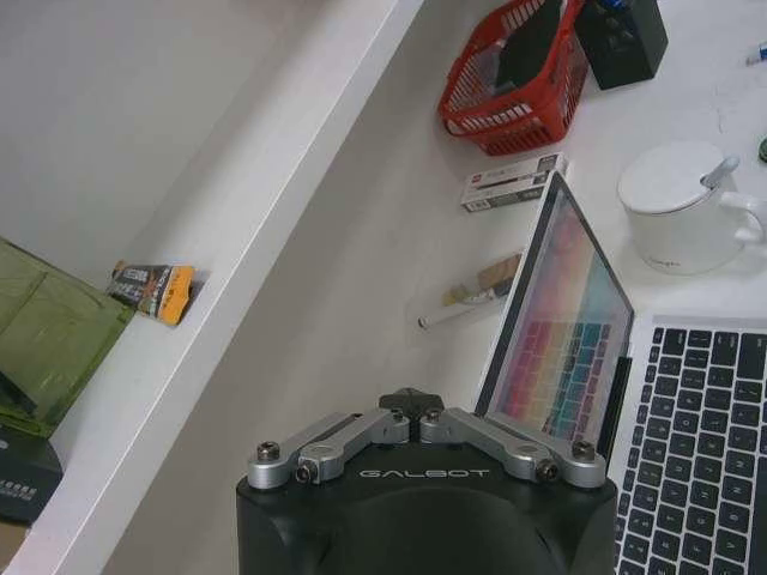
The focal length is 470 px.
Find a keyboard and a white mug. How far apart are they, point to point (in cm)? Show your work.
Keyboard: pixel (693, 490), depth ≈ 34.6 cm
White mug: pixel (690, 228), depth ≈ 40.1 cm
Difference in the image plane ≈ 20.5 cm
Depth difference = 40.1 - 34.6 = 5.5 cm
Straight-line distance = √(difference in the image plane² + depth difference²) = √(20.5² + 5.5²) = 21.2 cm
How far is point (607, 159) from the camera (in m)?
0.592
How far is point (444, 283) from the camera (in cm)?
64.9
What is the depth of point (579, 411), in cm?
35.7
